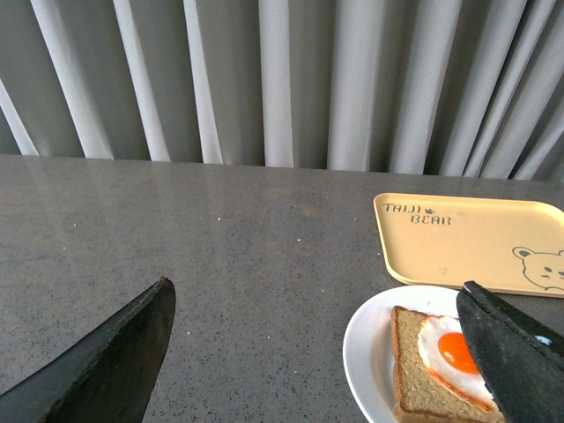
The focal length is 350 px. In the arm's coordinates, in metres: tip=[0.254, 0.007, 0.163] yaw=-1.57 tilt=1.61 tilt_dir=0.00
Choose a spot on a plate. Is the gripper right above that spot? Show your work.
Plate: pixel (367, 352)
Spot straight below the gripper: below the image
Error right in the image ≈ 0.078 m
Error up in the image ≈ 0.152 m
Image right, in the arm's axes = (cos(yaw), sin(yaw)) = (cos(-1.57), sin(-1.57)) = (0.001, -1.000)
Image up, in the arm's axes = (-sin(yaw), cos(yaw)) = (1.000, 0.001)
Move = error right × image right + error up × image up = 0.078 × (0.001, -1.000) + 0.152 × (1.000, 0.001) = (0.152, -0.078) m
Goal = tip + move = (0.254, 0.007) + (0.152, -0.078) = (0.406, -0.071) m
Length of the move = √(0.152² + (-0.078)²) = 0.171 m
Lined up (within 0.02 m)? 0.171 ≥ 0.02, so no
